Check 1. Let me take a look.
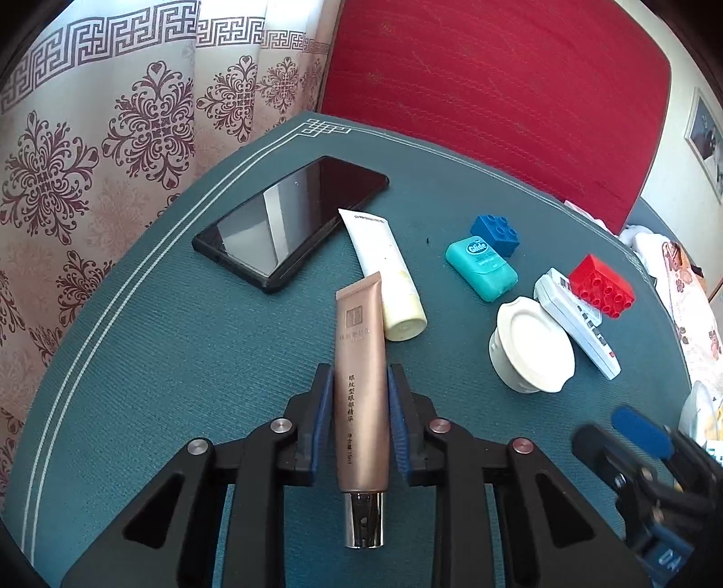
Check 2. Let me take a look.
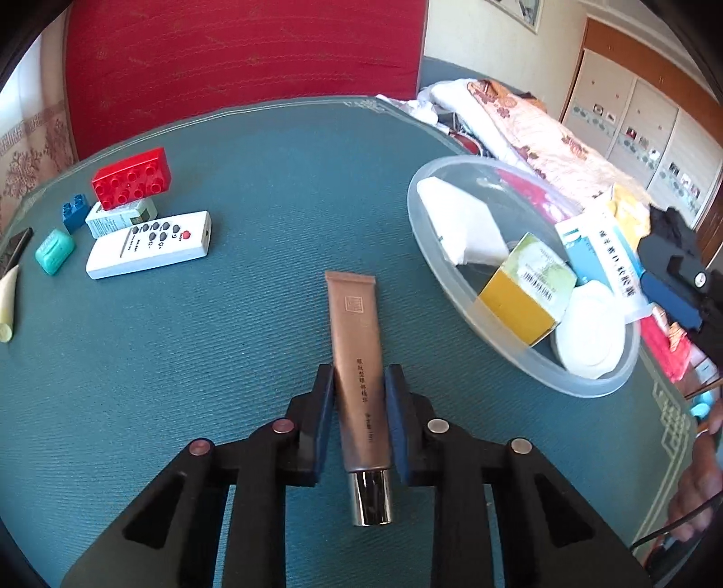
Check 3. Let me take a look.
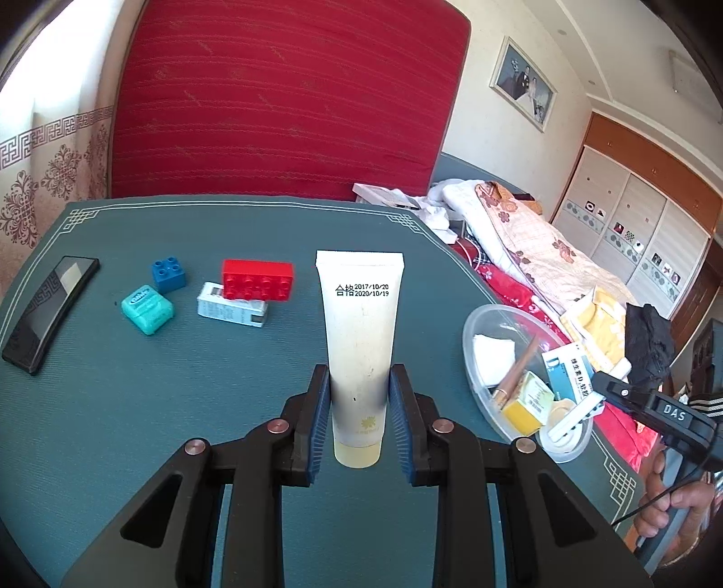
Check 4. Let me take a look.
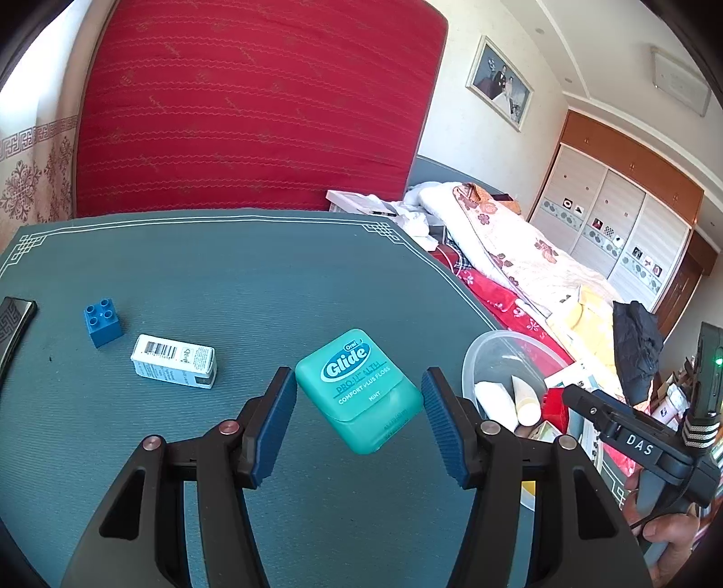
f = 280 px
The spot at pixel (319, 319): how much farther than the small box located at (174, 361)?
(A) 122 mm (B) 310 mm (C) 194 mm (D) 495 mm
(A) 122 mm

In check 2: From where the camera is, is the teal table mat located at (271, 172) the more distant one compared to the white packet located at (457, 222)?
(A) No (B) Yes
(B) Yes

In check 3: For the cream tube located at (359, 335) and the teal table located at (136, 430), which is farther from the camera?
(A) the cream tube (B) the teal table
(B) the teal table

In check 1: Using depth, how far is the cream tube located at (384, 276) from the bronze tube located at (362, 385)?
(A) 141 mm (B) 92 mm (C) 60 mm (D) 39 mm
(C) 60 mm

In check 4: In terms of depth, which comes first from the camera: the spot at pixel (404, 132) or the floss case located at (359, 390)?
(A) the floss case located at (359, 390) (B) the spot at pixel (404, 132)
(A) the floss case located at (359, 390)

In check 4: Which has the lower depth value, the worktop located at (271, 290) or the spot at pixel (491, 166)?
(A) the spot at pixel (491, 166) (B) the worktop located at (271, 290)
(B) the worktop located at (271, 290)

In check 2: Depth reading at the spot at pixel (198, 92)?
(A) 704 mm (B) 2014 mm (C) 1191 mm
(A) 704 mm

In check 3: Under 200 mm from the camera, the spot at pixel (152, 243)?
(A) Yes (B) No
(B) No

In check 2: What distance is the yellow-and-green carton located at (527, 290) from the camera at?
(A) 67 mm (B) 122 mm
(B) 122 mm

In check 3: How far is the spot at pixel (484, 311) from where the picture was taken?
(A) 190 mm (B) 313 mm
(B) 313 mm

